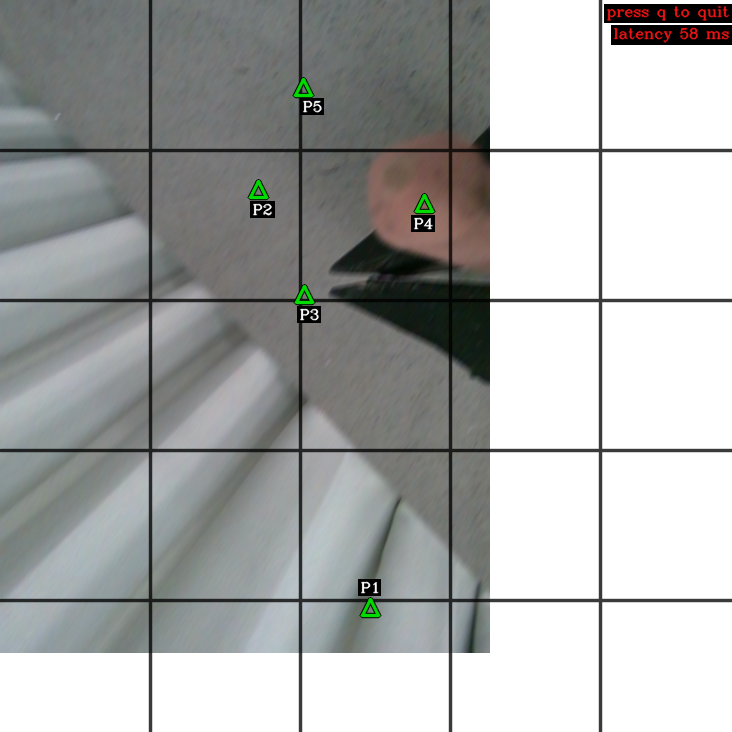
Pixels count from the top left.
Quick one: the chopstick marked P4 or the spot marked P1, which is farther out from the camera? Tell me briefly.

I think the spot marked P1.

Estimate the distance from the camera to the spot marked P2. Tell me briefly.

About 431mm.

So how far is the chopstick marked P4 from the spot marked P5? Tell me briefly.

358mm

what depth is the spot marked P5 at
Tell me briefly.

366mm.

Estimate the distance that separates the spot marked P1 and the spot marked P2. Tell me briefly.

They're about 449mm apart.

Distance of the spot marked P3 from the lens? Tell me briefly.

458mm.

